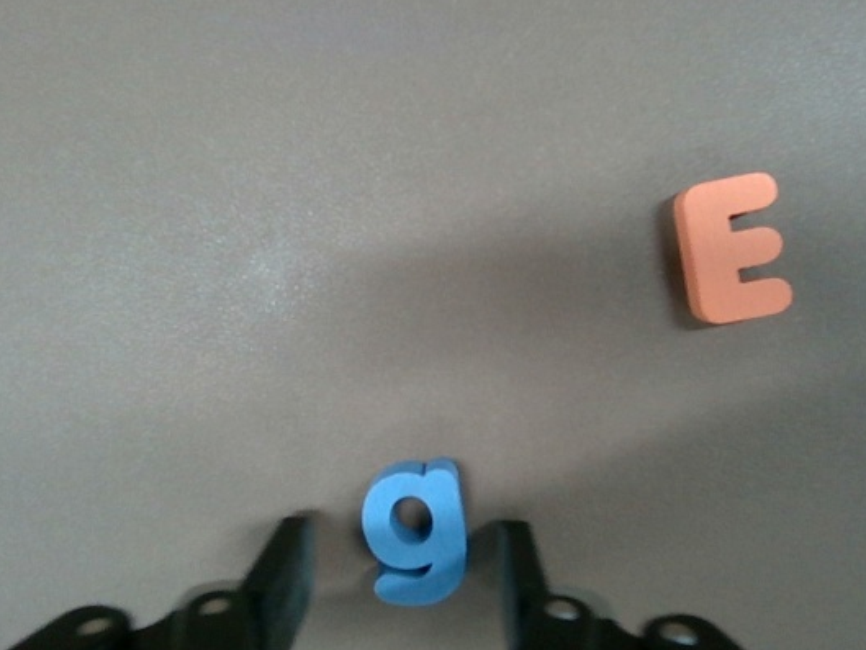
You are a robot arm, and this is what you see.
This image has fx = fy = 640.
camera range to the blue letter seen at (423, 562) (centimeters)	15.0
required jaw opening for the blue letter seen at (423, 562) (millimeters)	23
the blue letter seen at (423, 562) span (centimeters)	3.4
